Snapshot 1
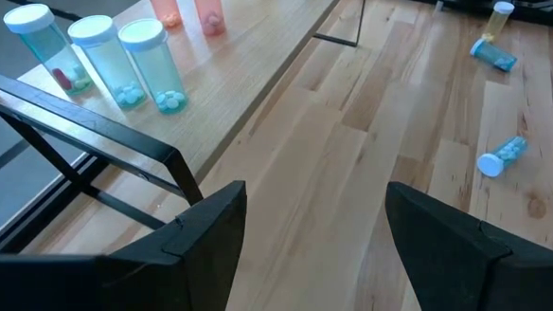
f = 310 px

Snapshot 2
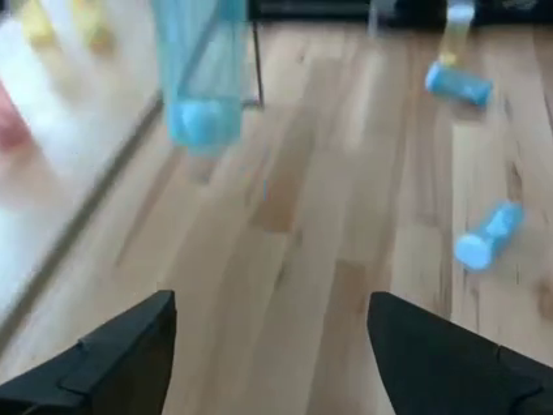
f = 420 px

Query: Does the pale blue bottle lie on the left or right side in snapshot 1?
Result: right
